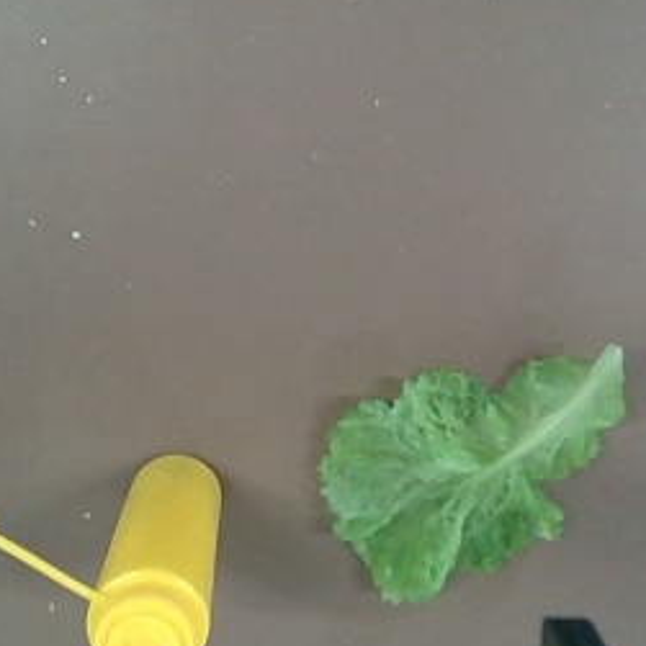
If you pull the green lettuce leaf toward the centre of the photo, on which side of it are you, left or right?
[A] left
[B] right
A

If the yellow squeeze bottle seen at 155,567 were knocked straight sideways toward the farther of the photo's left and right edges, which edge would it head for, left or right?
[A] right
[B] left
A

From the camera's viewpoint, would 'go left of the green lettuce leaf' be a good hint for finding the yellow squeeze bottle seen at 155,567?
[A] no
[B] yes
B

